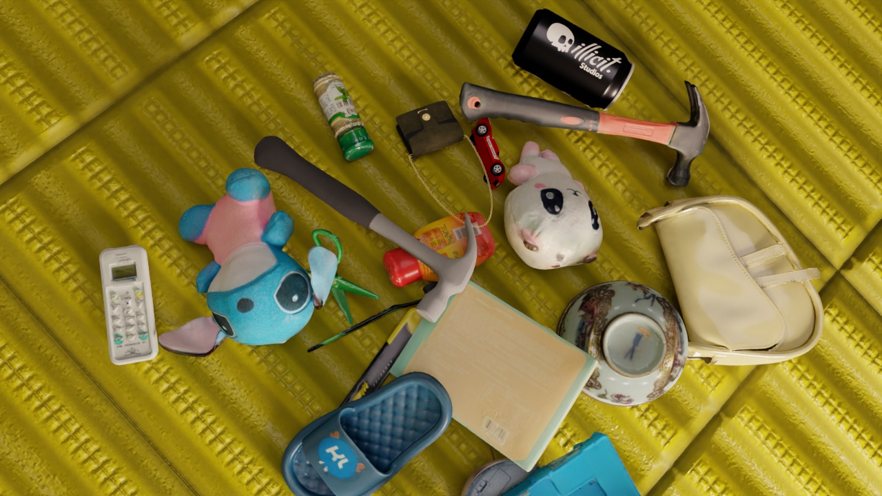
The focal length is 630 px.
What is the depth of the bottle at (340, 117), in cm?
79.3
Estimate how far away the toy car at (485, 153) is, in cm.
81.6
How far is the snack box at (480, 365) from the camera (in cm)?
71.9
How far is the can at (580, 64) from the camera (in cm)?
83.6
